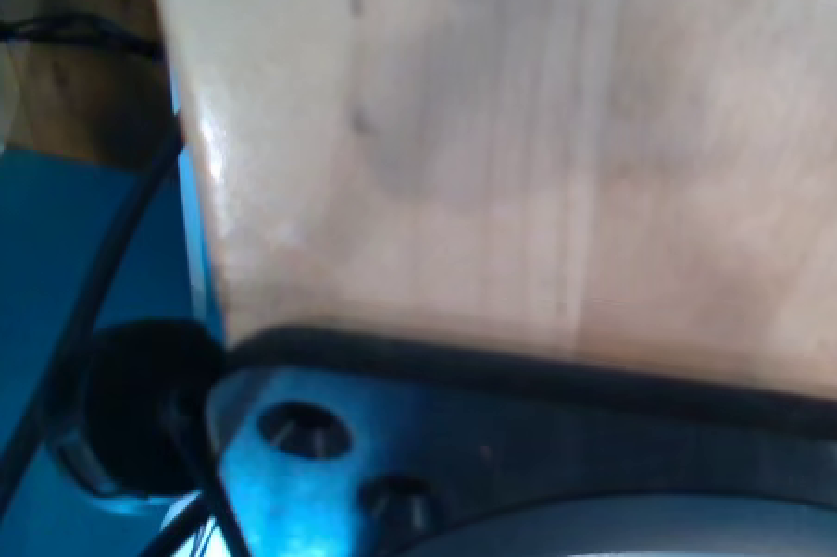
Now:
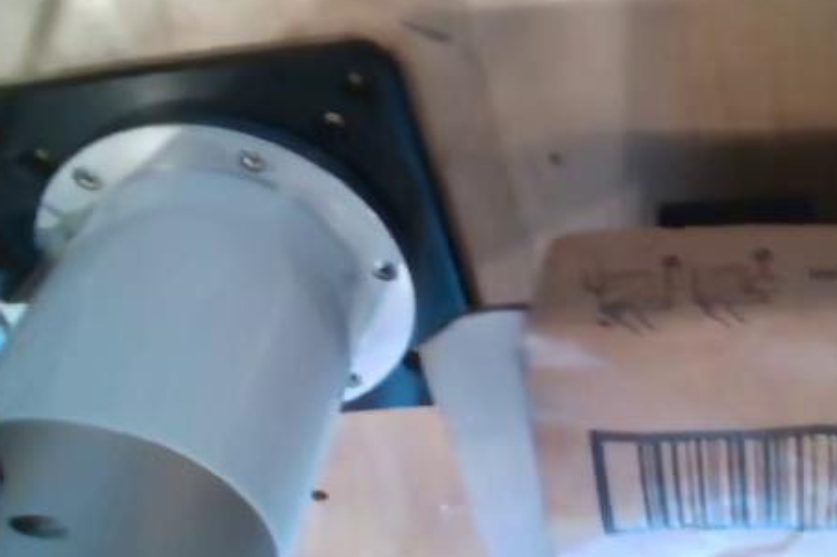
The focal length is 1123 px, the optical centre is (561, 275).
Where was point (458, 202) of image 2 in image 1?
out of view
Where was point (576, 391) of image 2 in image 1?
out of view
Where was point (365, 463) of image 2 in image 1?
out of view
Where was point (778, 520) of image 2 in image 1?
out of view
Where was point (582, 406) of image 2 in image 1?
out of view
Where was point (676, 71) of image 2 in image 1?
out of view
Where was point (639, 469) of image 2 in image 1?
out of view
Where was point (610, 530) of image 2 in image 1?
out of view
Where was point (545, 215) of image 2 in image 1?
out of view
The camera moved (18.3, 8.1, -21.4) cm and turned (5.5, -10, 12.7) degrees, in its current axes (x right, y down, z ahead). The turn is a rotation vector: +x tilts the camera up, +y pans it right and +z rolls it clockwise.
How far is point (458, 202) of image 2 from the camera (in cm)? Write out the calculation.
Match in image 1: out of view, so can't triangulate
Depth by eye ≈ 36.4 cm
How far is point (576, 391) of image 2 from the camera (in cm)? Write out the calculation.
Match in image 1: out of view, so can't triangulate
Depth by eye ≈ 26.9 cm
